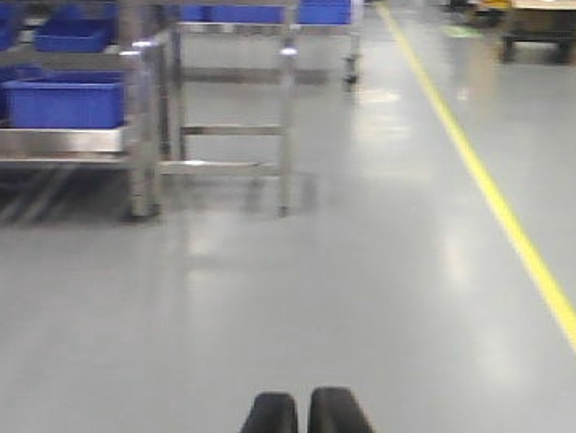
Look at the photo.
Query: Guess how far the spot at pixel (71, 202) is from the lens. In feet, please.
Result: roughly 10 feet
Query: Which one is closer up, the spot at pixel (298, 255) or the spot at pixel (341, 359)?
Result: the spot at pixel (341, 359)
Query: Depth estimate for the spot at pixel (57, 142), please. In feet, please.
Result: roughly 9 feet
